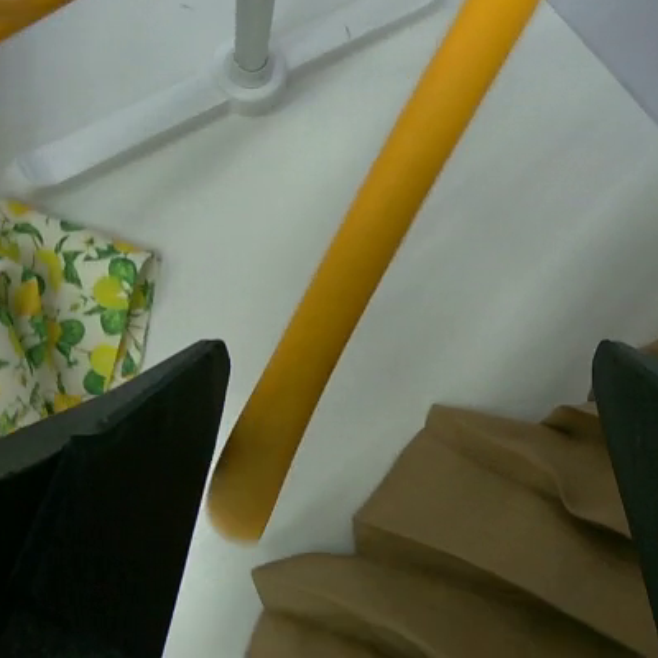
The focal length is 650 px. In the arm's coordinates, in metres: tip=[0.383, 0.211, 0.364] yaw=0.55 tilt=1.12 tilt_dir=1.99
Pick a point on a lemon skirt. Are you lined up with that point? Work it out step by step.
Lemon skirt: pixel (17, 308)
Where the gripper would land if lowered straight down: (292, 402)
Gap right in the picture ≈ -0.179 m
Gap up in the picture ≈ 0.057 m
Picture right, in the arm's axes = (cos(yaw), sin(yaw)) = (cos(0.55), sin(0.55)) = (0.853, 0.523)
Picture up, in the arm's axes = (-sin(yaw), cos(yaw)) = (-0.523, 0.853)
Move = gap right × picture right + gap up × picture up = -0.179 × (0.853, 0.523) + 0.057 × (-0.523, 0.853) = (-0.182, -0.045) m
Goal = tip + move = (0.383, 0.211) + (-0.182, -0.045) = (0.201, 0.166) m
Length of the move = √((-0.182)² + (-0.045)²) = 0.187 m
Lined up (within 0.02 m)? 0.187 ≥ 0.02, so no
